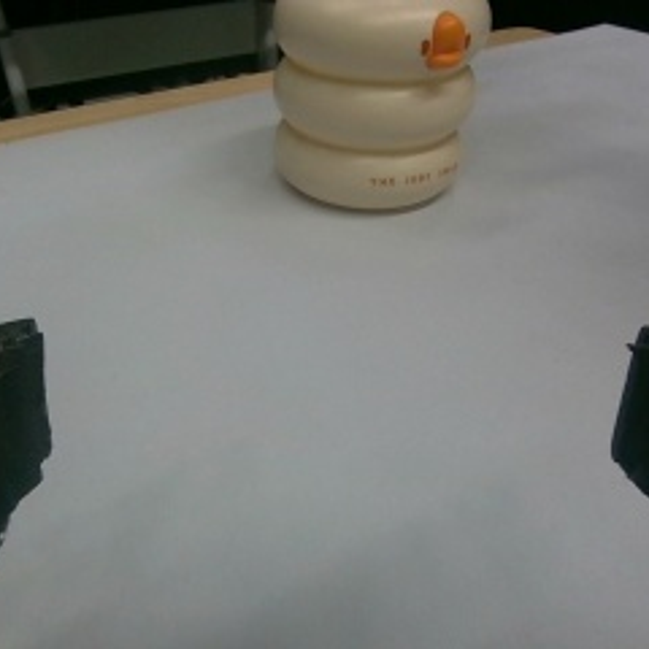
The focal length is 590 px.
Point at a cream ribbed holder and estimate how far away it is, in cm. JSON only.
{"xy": [374, 74], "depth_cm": 25.8}
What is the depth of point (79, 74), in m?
1.616
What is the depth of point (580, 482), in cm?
17.9
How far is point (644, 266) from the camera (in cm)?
26.8
